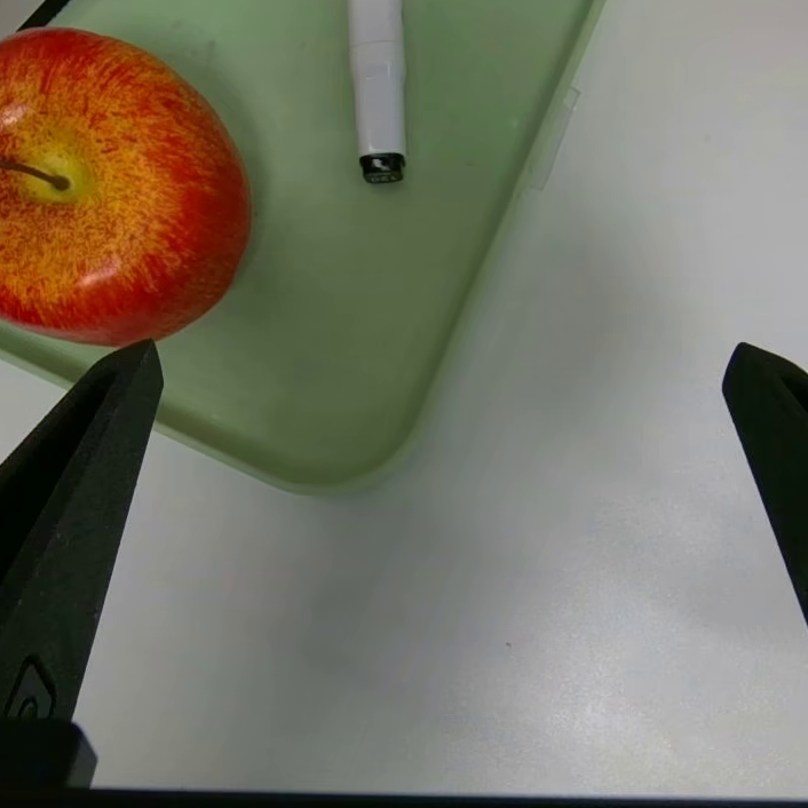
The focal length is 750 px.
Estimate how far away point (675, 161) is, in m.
0.212
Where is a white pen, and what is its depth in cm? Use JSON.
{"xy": [377, 45], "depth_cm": 20.9}
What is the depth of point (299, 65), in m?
0.227
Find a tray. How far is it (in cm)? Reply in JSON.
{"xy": [301, 371], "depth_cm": 22.9}
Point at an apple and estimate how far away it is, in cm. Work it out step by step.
Pixel: (81, 199)
Opposite edges: (34, 330), (129, 45)
Span in the image = sqrt((129 - 34)**2 + (330 - 45)**2) = 300 px
Real span ~ 7.0 cm
Depth = focal length * real span / span in the image = 750 * 7.0 / 300 = 17.5 cm
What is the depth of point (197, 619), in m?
0.237
